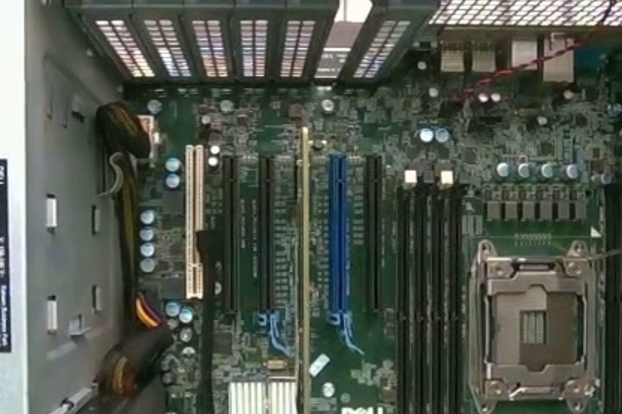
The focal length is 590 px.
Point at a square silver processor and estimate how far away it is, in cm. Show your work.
Location: (533, 307)
Opposite edges: (532, 257), (532, 399)
Apparent span = 399 − 257 = 142 px
Actual span ≈ 8.3 cm
Depth = focal length × actual span / apparent span = 590 × 8.3 / 142 = 34.5 cm
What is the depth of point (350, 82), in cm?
34.4
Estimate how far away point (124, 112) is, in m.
0.274
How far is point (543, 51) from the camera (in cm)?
31.8
